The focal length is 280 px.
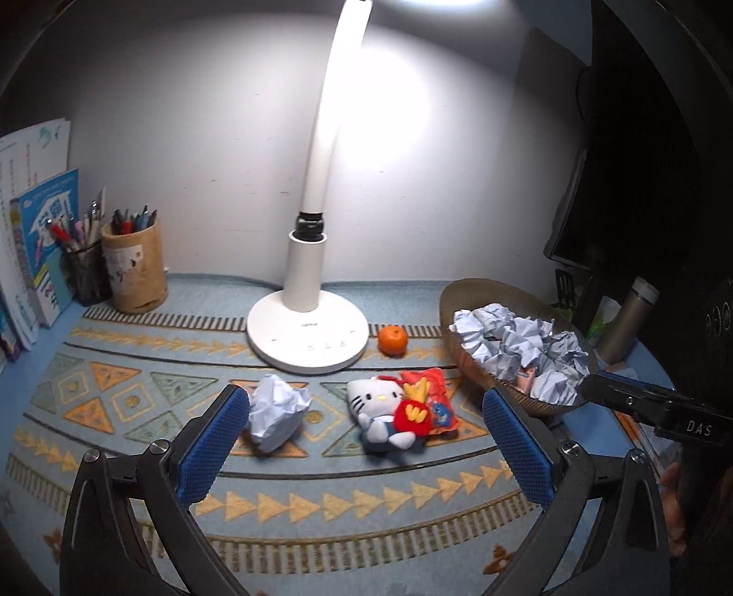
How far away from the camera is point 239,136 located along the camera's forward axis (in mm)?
299

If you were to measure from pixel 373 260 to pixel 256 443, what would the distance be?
321 millimetres

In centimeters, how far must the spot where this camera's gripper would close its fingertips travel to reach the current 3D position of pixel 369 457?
15.1

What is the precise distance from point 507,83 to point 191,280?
0.60 m

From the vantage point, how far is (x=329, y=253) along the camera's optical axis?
42.3cm

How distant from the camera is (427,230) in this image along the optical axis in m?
0.43

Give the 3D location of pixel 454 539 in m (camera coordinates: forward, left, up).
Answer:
(0.172, -0.079, -0.203)

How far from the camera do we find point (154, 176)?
0.962 ft

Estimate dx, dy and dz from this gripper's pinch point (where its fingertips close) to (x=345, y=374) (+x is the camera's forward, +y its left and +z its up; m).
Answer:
(0.191, 0.020, -0.044)

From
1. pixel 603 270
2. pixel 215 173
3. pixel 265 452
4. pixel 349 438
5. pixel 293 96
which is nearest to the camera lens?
pixel 265 452

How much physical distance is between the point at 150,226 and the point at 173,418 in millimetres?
250

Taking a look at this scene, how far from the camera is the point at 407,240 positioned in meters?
0.43

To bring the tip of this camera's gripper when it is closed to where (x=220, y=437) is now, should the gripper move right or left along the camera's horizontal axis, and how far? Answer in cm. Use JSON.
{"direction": "left", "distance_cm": 4.9}

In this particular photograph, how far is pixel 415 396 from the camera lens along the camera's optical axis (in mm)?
257

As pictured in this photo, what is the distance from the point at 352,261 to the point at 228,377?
9.97 inches

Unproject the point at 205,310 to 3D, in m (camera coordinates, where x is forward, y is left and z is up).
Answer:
(0.354, 0.223, -0.006)

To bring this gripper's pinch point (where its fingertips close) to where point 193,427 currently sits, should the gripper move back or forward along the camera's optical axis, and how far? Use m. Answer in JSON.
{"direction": "back", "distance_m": 0.057}

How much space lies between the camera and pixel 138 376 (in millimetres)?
237

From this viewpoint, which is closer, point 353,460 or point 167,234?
point 353,460

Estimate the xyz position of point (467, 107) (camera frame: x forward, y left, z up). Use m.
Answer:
(0.319, -0.154, 0.294)

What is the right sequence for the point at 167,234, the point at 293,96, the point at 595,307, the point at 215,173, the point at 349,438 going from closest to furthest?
the point at 349,438
the point at 293,96
the point at 215,173
the point at 167,234
the point at 595,307

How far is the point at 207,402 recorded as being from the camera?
244 millimetres

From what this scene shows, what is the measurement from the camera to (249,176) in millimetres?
334

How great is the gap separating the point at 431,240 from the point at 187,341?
38.9 cm

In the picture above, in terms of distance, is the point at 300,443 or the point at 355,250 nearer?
the point at 300,443

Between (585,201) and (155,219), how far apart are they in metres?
0.64

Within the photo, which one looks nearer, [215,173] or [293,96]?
[293,96]
